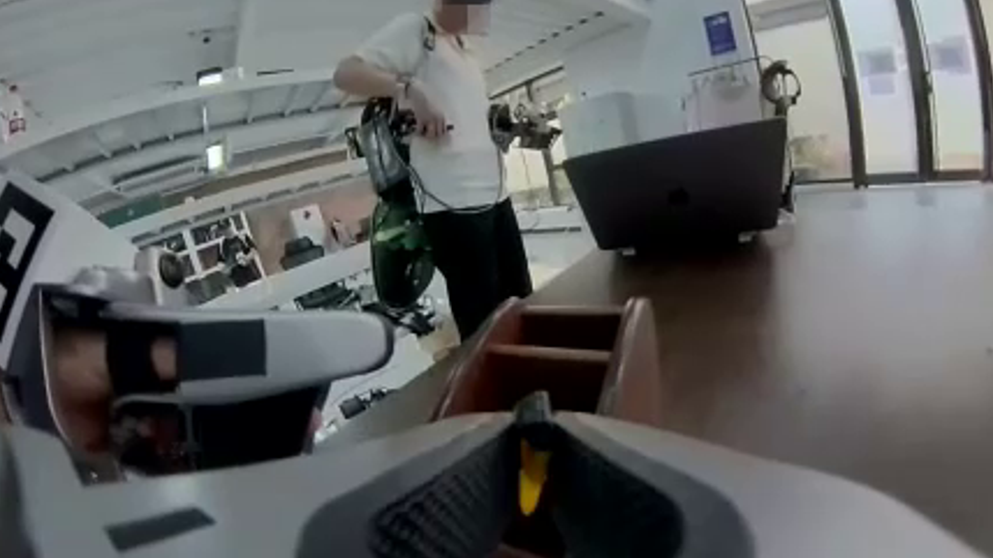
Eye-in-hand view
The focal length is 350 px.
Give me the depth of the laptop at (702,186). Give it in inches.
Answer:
18.0 inches
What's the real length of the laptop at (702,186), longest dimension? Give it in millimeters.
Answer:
294 millimeters
